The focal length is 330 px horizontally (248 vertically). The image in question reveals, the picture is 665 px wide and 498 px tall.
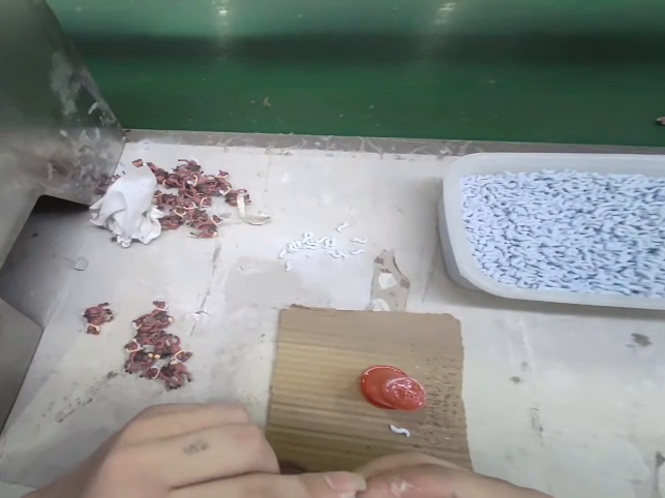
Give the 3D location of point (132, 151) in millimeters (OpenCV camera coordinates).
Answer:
(-211, -144, 314)

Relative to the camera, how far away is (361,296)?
0.300 meters

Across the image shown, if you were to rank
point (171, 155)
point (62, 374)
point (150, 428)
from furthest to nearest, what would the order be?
point (171, 155)
point (62, 374)
point (150, 428)

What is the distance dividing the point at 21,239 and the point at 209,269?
201 mm

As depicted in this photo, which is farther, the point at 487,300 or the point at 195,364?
the point at 487,300

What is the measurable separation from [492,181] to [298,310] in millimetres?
212

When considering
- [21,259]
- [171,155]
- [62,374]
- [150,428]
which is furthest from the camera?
[171,155]

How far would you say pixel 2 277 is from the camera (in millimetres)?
229

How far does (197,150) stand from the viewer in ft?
1.076

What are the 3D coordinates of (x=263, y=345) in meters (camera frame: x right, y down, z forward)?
(-0.054, 0.104, 0.261)

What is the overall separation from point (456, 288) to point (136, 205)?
0.947 feet

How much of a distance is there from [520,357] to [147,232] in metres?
0.331

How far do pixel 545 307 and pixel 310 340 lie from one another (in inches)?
7.56

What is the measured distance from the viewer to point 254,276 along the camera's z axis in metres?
0.286

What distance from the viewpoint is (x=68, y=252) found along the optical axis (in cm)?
25.5

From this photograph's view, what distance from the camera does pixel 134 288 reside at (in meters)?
0.255

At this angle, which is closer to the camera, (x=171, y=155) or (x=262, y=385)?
(x=262, y=385)

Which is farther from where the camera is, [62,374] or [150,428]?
[62,374]

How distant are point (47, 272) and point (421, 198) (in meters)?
0.368

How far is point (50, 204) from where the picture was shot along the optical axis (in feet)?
0.878

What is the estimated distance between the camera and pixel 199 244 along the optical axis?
11.29 inches

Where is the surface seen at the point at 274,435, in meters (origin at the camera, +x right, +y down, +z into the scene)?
(-0.040, 0.182, 0.234)

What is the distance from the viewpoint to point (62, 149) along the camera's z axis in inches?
8.29
